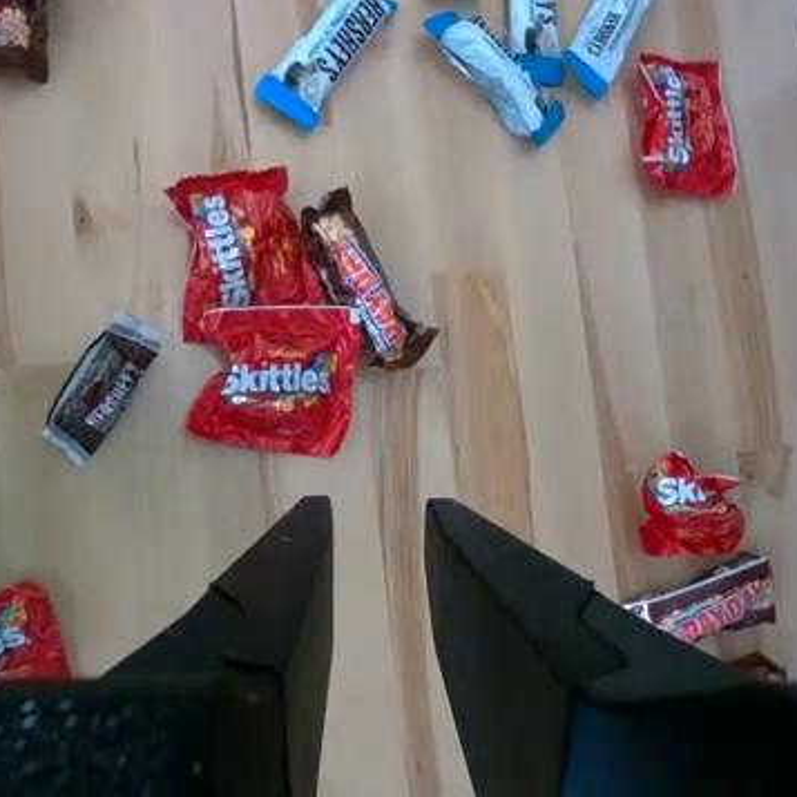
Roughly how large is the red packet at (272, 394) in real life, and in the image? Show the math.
True span: about 6.7 cm
Opposite edges: (266, 448), (282, 309)
Span in pixels = sqrt((282 - 266)^2 + (448 - 309)^2) = 140 px
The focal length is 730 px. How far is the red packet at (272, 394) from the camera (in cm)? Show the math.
Depth = focal length * true span / span in pixels = 730 * 6.7 / 140 = 34.9 cm
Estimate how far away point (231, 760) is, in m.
0.037
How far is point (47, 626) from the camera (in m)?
0.318
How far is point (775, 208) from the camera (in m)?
0.434
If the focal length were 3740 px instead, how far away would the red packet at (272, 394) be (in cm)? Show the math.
Depth = focal length * true span / span in pixels = 3740 * 6.7 / 140 = 179.0 cm
